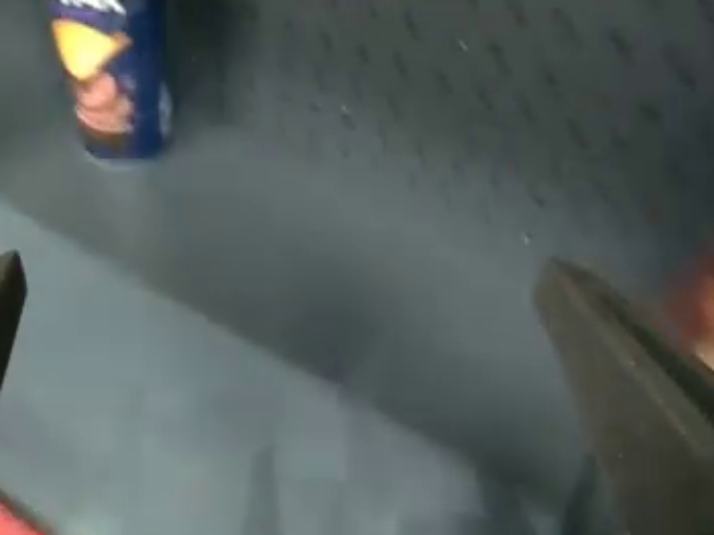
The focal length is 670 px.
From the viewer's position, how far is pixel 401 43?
38.8 cm

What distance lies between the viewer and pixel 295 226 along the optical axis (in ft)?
1.39

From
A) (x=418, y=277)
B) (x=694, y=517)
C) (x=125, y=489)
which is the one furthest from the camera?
(x=418, y=277)

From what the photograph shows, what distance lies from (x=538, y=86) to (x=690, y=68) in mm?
68

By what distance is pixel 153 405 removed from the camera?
33.5 centimetres

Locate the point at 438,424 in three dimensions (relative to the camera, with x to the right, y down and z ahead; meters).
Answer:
(0.041, 0.082, 0.356)

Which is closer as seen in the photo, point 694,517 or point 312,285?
point 694,517

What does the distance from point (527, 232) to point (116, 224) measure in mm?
256

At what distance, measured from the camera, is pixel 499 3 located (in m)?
0.35

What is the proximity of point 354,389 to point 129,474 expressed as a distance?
126 mm

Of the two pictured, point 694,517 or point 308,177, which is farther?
point 308,177

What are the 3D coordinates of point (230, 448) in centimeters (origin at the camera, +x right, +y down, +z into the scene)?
(-6.4, 9.2, 32.8)

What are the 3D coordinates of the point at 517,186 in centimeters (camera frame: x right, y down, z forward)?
(9.3, -4.8, 42.2)

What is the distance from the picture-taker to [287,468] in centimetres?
32.7

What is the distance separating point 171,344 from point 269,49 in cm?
19.8

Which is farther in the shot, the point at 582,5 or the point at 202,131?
the point at 202,131

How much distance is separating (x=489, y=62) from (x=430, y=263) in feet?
0.39

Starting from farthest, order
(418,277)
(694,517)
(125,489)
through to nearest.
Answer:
(418,277) > (125,489) > (694,517)

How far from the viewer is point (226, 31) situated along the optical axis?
428 mm

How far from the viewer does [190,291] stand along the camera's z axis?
15.02 inches

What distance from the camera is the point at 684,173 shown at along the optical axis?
0.38m

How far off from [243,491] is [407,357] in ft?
0.39

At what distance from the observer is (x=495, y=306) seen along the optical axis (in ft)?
1.34
